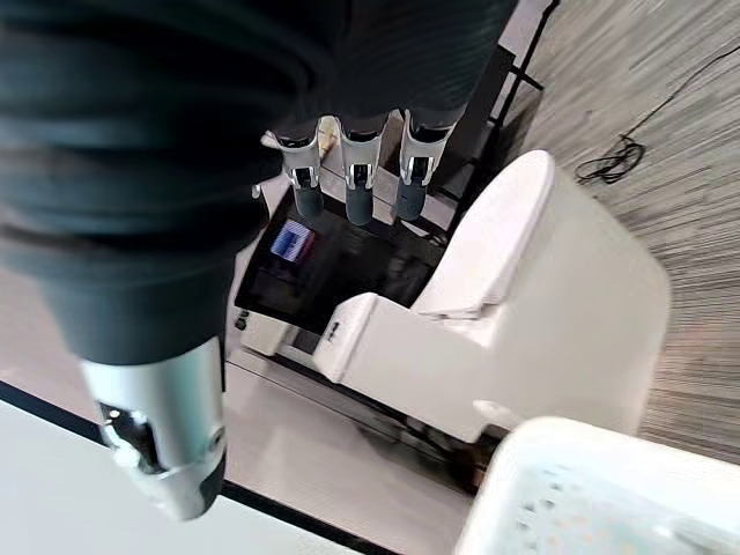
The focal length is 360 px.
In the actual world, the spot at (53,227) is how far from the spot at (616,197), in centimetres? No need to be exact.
137 centimeters
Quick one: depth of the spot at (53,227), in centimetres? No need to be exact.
5 centimeters
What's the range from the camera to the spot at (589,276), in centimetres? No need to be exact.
72 centimeters
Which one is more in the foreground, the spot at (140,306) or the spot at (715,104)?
the spot at (140,306)
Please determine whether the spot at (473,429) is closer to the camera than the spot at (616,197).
yes
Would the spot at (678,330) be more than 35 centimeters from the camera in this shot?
yes
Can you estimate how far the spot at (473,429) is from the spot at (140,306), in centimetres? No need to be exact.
66 centimeters
